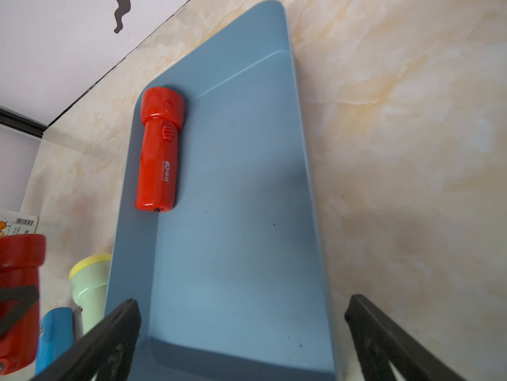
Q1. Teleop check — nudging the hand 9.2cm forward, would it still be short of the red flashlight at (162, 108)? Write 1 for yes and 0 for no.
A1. 1

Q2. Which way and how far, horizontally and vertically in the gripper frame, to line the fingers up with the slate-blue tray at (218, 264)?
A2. left 2.3cm, down 4.7cm

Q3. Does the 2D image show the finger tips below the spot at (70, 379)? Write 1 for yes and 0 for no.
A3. 0

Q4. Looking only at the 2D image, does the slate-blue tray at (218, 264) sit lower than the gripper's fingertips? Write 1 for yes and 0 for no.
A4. 0

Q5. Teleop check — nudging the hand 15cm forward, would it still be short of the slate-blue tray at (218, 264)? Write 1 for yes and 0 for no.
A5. 0

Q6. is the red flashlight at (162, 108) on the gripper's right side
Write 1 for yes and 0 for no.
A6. 0

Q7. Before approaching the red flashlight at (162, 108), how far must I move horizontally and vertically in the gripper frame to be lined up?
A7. left 8.5cm, up 5.7cm

